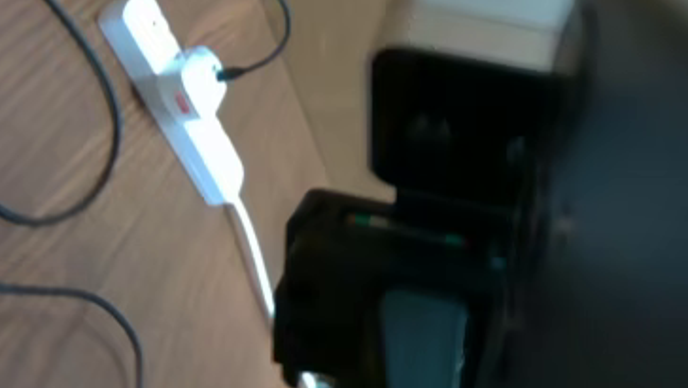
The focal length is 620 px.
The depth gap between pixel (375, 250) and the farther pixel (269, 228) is 24.6 in.
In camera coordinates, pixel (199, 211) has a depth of 24.4 in.
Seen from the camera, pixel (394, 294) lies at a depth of 5.2 in.
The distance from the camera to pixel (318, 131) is 38.8 in.
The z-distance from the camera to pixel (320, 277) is 5.6 in.
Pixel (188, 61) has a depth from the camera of 21.5 in.
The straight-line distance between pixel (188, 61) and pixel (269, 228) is 10.7 in.
